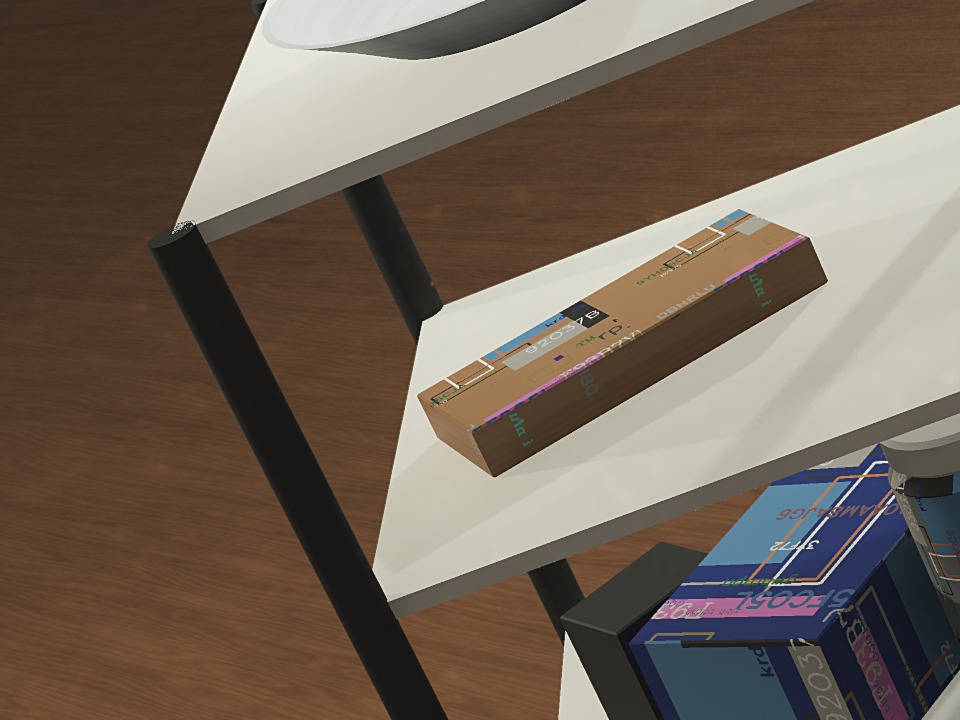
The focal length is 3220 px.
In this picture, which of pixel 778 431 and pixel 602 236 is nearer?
pixel 778 431

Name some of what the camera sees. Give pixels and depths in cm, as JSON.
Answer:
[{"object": "box", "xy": [621, 340], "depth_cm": 117.8}]

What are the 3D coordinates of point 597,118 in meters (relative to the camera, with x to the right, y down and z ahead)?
(0.111, -0.228, 3.050)

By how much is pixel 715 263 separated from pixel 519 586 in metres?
1.02

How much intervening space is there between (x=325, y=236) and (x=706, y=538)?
1009 millimetres

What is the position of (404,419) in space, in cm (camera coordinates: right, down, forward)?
(-2.9, 2.3, 125.9)

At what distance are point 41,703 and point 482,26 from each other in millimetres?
1386

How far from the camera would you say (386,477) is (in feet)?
8.15

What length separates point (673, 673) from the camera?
3.970 feet

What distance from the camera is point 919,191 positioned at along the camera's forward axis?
4.070 feet

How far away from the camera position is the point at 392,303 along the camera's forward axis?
2.83m

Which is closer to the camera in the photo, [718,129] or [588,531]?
[588,531]

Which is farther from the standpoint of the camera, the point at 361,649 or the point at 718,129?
the point at 718,129

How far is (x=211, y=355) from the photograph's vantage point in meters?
1.07

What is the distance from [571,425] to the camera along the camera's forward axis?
3.854ft

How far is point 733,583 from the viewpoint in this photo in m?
1.22

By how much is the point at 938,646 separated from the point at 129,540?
1.46 m

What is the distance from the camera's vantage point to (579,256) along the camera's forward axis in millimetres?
1338
